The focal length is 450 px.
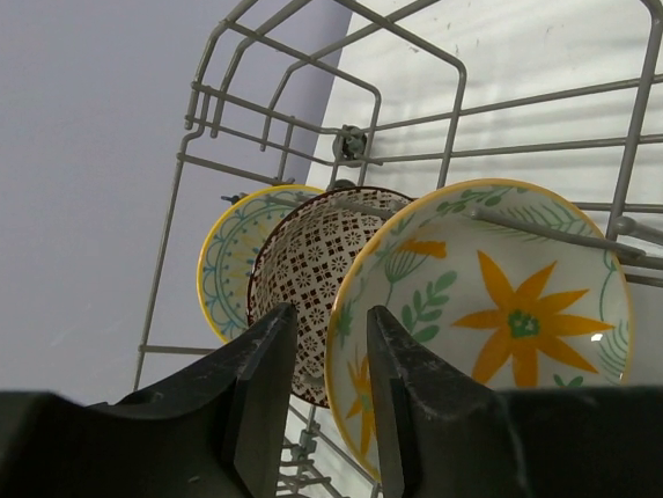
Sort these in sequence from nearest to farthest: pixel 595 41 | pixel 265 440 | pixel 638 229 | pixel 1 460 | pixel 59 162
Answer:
pixel 1 460, pixel 265 440, pixel 638 229, pixel 595 41, pixel 59 162

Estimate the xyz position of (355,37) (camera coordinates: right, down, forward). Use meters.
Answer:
(0.014, -0.124, 0.267)

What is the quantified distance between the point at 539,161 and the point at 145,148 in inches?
14.30

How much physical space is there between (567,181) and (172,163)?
14.61 inches

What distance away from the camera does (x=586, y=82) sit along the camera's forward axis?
233mm

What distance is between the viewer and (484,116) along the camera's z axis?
0.934 ft

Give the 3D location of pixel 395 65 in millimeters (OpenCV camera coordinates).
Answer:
(55, -157, 391)

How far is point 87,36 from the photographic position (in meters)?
0.401

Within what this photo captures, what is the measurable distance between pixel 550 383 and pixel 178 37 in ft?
1.396

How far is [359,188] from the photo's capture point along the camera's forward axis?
222 mm

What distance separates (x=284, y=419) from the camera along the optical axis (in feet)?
0.401

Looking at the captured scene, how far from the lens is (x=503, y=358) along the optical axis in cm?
19.6

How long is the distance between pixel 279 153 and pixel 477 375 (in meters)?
0.371

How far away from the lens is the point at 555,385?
18.5cm

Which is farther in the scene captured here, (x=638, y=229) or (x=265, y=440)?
(x=638, y=229)

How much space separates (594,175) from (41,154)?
1.433ft

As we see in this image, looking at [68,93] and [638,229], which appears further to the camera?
[68,93]

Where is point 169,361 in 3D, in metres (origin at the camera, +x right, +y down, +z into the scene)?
(-0.188, 0.131, 0.527)

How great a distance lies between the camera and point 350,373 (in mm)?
154

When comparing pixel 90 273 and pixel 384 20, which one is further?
pixel 90 273

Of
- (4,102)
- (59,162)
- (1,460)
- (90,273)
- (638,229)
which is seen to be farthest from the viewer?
(90,273)

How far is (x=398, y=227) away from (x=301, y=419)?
10.46 inches

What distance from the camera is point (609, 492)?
29 mm
